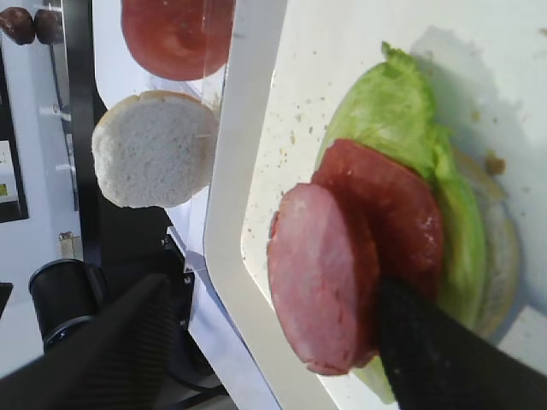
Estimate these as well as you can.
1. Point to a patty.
x=320, y=272
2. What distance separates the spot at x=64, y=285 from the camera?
~0.44 metres
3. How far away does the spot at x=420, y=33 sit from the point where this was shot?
~0.15 metres
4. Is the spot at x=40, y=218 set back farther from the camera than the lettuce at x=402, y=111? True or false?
True
